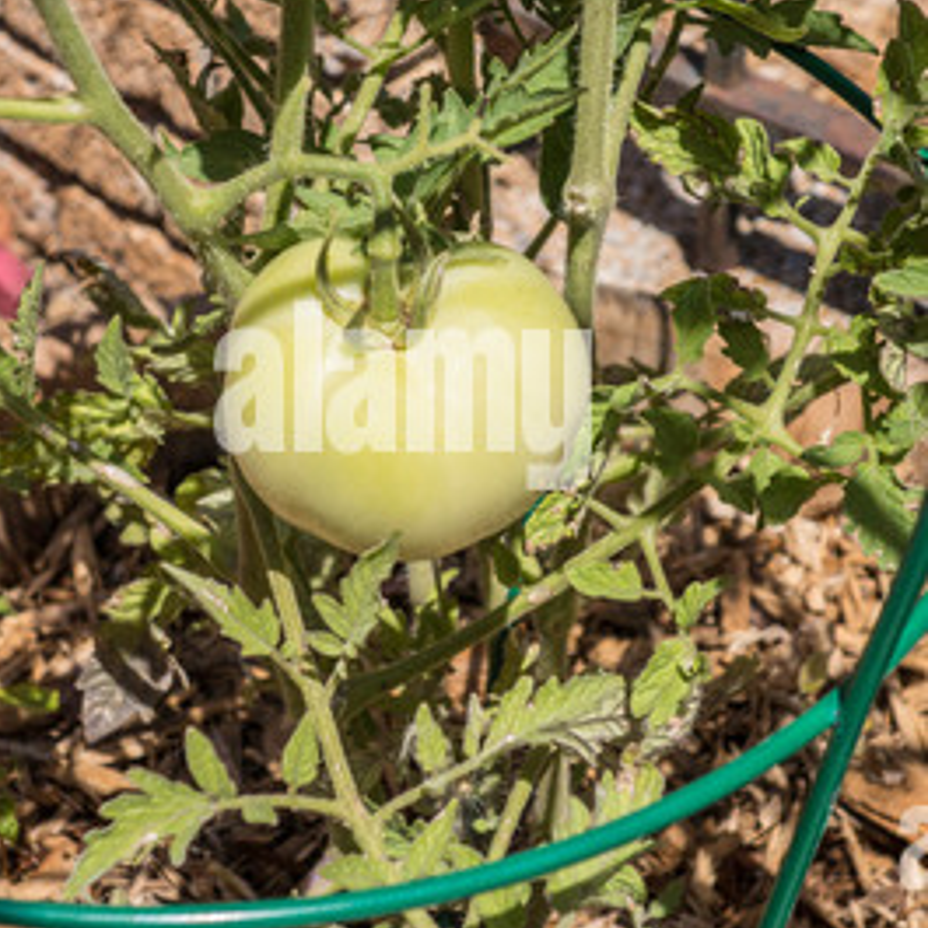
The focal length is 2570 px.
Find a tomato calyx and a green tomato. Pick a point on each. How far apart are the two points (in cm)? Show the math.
Tomato calyx: at (383, 288), depth ≈ 54.0 cm
Green tomato: at (404, 400), depth ≈ 54.5 cm
Gap in the image plane ≈ 2.4 cm
Depth gap = 54.5 − 54.0 = 0.5 cm
Total distance = √(gap in the image plane² + depth gap²) = √(2.4² + 0.5²) = 2.5 cm
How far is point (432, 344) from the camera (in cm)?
54.8
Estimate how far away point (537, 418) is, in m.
0.558
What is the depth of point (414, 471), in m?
0.548
